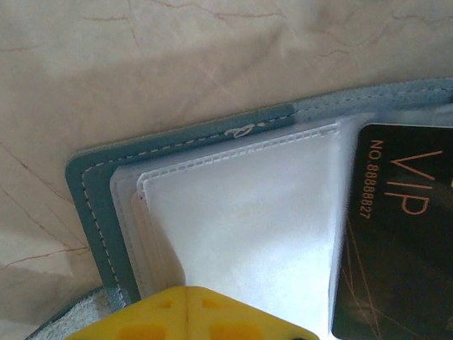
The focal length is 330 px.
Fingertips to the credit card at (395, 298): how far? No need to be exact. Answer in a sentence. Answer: The credit card is located 0.07 metres from the end effector's fingertips.
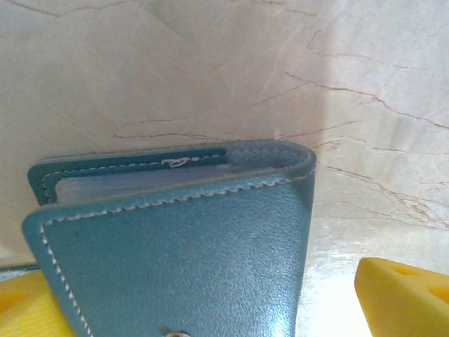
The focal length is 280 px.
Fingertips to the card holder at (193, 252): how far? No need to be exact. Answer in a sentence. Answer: The card holder is located 0.03 metres from the end effector's fingertips.
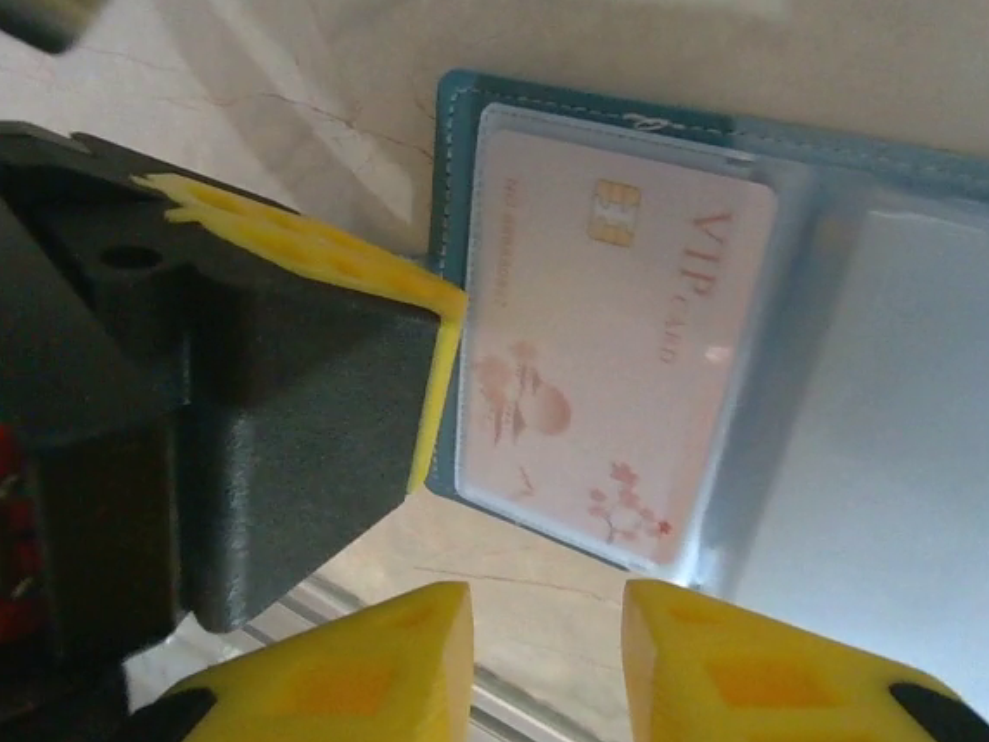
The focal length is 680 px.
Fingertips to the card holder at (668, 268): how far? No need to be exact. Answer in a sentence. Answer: The card holder is located 0.06 metres from the end effector's fingertips.
